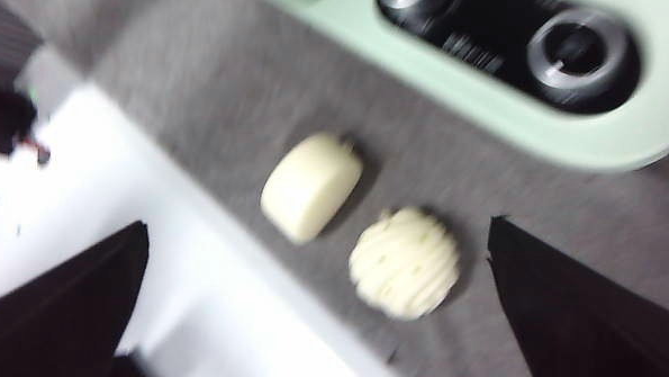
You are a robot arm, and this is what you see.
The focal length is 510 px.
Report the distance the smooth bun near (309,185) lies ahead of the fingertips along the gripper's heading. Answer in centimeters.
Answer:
Something like 15.2 cm.
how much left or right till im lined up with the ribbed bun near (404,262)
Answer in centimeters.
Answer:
Should be 4.4 cm right.
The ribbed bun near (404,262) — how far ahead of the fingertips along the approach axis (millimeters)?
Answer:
Approx. 113 mm.
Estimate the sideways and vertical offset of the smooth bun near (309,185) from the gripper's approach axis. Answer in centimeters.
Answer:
Shift 0.5 cm left and 7.1 cm down.
